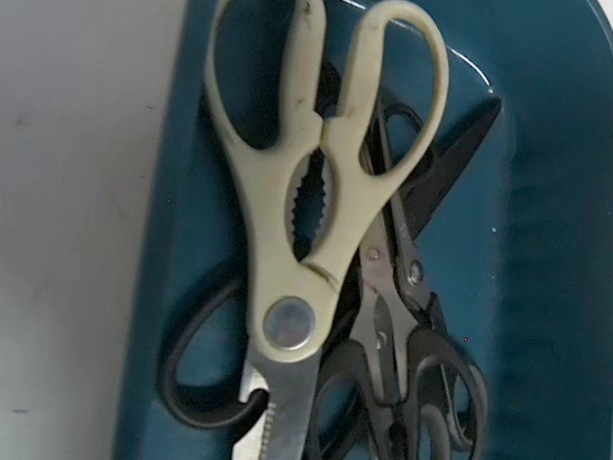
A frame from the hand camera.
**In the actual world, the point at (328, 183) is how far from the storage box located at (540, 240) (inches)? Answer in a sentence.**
The direct distance between the point at (328, 183) and the storage box located at (540, 240) works out to 3.9 in.

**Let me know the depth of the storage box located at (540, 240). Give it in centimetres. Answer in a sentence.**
The camera is separated from the storage box located at (540, 240) by 22.4 cm.

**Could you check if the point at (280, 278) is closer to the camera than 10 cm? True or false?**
False.

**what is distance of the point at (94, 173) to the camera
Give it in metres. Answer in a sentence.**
The camera sees the point at (94, 173) at a depth of 0.189 m.

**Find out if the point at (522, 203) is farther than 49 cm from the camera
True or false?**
False.

